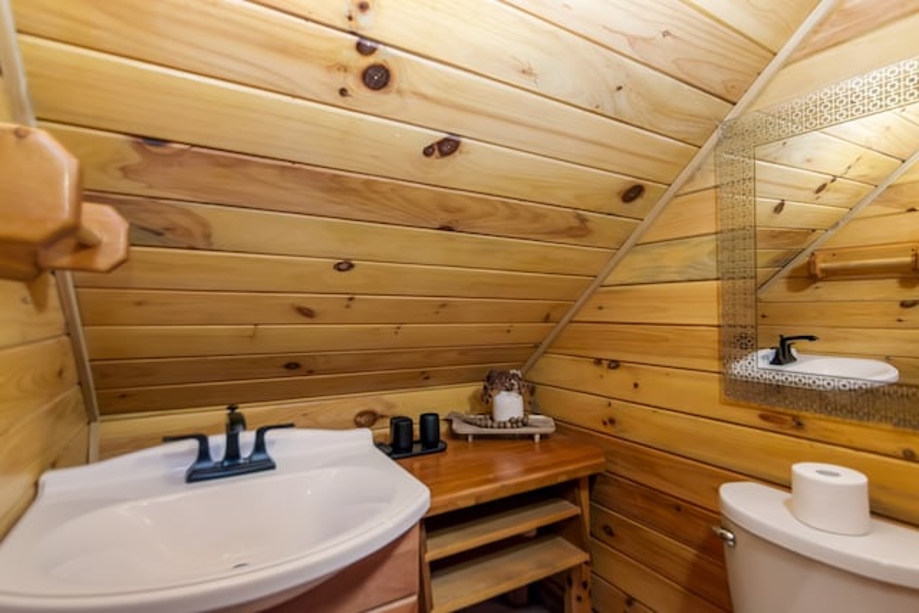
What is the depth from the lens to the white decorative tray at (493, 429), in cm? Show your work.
Edge pixels: (449, 427), (556, 429)
True size across the line of sight ≈ 37.2 cm
Size in pixels = √((556 - 449)² + (429 - 427)²) = 107 px
Focal length ≈ 450 px
Distance from the camera = focal length × true size / size in pixels = 450 × 37.2 / 107 = 156.4 cm
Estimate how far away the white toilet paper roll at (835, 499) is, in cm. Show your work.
Edge pixels: (790, 499), (869, 499)
True size across the line of sight ≈ 14.7 cm
Size in pixels = 869 - 790 = 79 px
Distance from the camera = focal length × true size / size in pixels = 450 × 14.7 / 79 = 83.7 cm
